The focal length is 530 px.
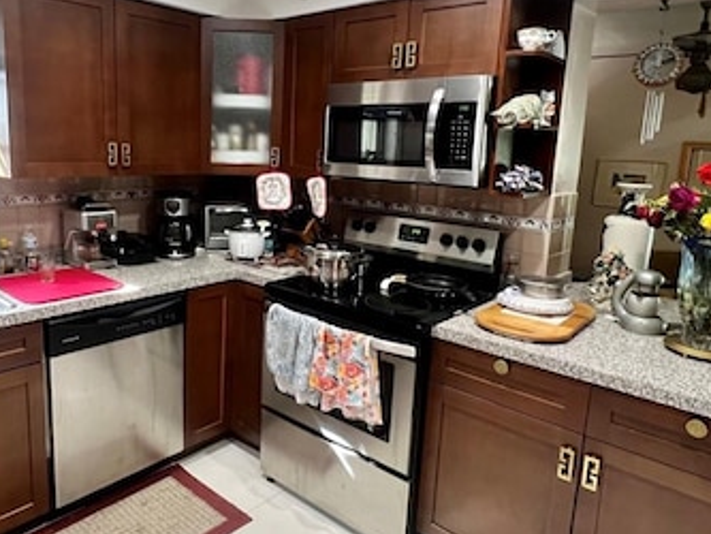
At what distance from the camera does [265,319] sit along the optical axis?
2.27 meters

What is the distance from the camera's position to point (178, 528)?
210 cm

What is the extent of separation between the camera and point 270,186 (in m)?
2.65

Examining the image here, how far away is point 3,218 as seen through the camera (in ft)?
7.17

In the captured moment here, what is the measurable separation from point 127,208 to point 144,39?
2.83ft

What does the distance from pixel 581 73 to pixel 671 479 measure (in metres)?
1.59

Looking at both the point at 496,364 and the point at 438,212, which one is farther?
the point at 438,212

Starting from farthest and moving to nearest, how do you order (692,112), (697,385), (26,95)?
(692,112)
(26,95)
(697,385)

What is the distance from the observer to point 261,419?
244 centimetres

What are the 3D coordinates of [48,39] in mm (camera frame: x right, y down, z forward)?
(-1257, -925, 1926)

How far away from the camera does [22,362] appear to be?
1763 millimetres

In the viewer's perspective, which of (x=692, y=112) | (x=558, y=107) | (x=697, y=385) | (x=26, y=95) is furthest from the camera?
(x=692, y=112)

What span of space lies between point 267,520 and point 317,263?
1080mm

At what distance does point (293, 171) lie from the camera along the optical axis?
2.66 m

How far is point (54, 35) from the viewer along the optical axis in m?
1.94

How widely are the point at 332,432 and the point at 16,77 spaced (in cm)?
188

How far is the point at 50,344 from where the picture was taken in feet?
6.01

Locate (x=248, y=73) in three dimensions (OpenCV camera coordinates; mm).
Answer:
(-575, -1006, 2615)

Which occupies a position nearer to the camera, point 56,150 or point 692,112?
point 56,150

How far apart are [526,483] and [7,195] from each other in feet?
7.79

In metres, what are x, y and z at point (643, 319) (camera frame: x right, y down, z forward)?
(0.95, 0.16, 1.97)

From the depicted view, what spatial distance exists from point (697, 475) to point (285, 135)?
205 centimetres
